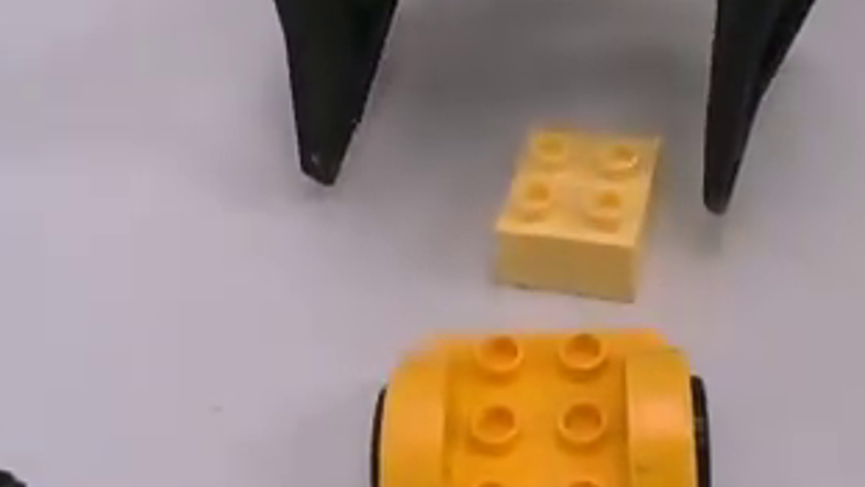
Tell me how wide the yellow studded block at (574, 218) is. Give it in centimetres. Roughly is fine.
3 cm.
